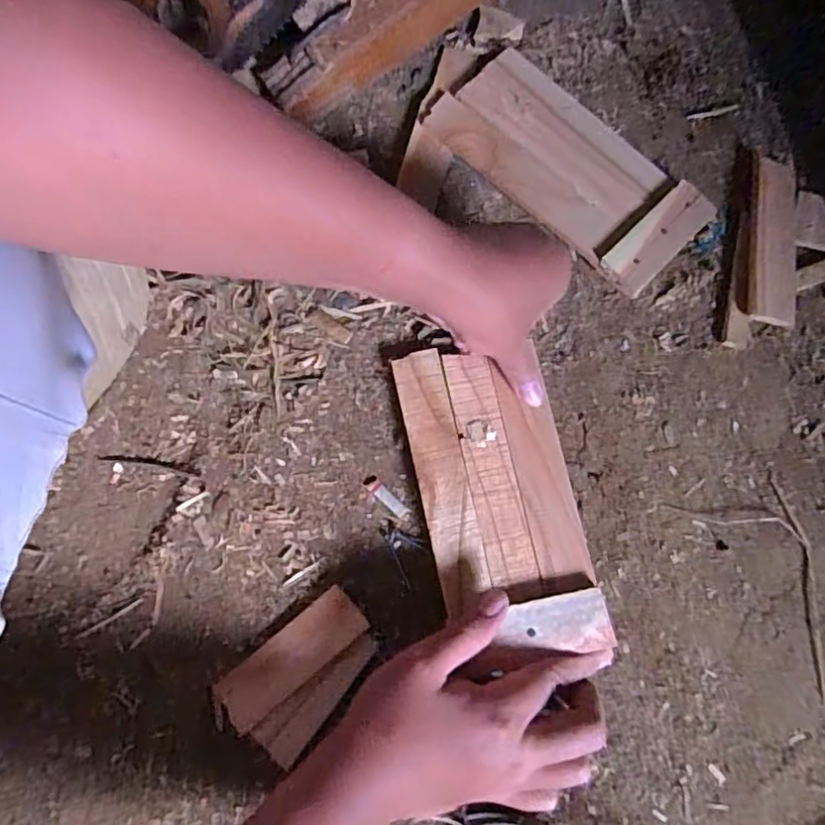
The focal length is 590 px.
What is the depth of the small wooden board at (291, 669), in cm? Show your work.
Opposite edges: (227, 717), (355, 605)
True span: about 11.0 cm
Apparent span = sqrt((355 - 227)^2 + (717 - 605)^2) = 170 px
Depth = focal length * true span / apparent span = 590 * 11.0 / 170 = 38.2 cm
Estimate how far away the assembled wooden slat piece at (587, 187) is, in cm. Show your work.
Opposite edges: (464, 82), (676, 256)
True span: about 22.0 cm
Apparent span = sqrt((676 - 464)^2 + (256 - 82)^2) = 274 px
Depth = focal length * true span / apparent span = 590 * 22.0 / 274 = 47.4 cm
